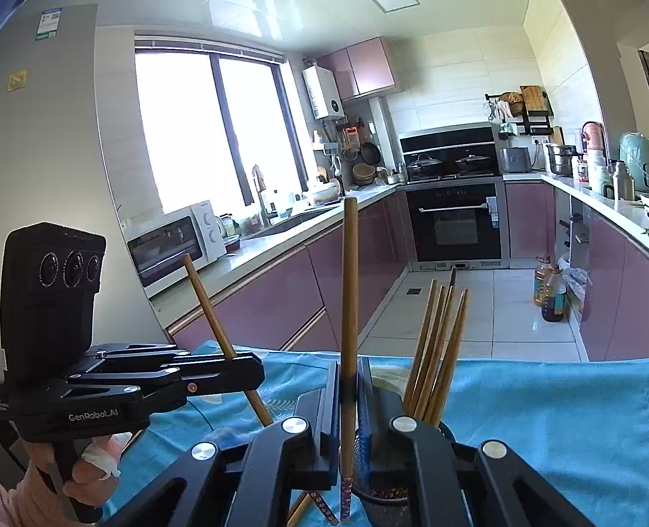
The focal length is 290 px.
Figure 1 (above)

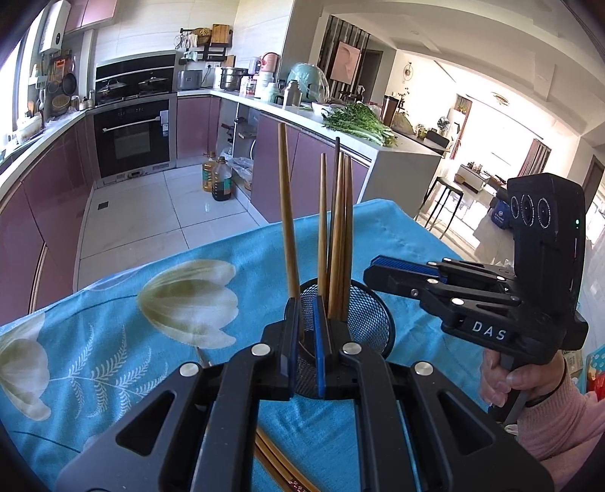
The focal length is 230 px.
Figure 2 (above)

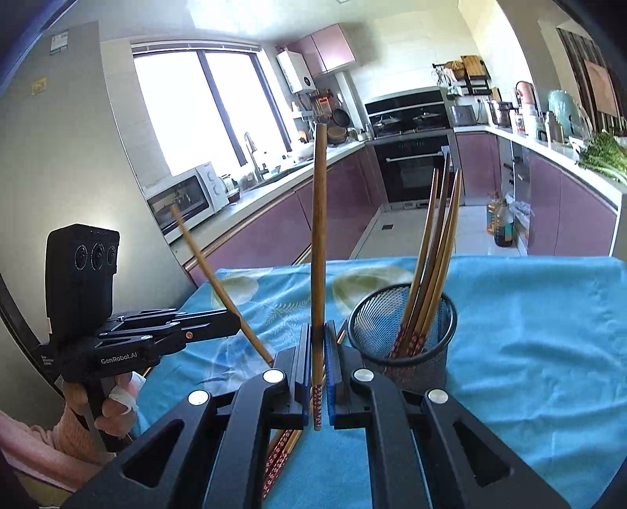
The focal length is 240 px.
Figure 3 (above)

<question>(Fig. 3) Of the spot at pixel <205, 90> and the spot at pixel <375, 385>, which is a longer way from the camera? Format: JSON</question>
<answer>{"value": "spot at pixel <205, 90>"}</answer>
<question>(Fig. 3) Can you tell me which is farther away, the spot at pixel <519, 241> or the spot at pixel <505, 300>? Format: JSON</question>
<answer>{"value": "spot at pixel <519, 241>"}</answer>
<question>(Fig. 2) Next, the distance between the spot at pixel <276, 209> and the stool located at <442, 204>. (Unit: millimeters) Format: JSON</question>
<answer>{"value_mm": 2506}</answer>
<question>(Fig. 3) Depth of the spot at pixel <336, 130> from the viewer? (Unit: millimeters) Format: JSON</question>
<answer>{"value_mm": 2483}</answer>
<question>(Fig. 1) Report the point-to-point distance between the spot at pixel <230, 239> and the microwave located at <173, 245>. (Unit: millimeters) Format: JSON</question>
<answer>{"value_mm": 354}</answer>
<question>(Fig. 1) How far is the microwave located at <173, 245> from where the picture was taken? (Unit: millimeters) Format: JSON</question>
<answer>{"value_mm": 960}</answer>
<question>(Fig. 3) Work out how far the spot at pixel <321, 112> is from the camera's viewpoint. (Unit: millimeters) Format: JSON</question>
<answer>{"value_mm": 2359}</answer>
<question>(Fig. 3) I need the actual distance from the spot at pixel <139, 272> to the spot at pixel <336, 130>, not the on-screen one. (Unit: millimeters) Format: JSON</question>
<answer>{"value_mm": 2679}</answer>
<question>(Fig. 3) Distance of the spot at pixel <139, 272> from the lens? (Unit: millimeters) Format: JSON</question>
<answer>{"value_mm": 499}</answer>
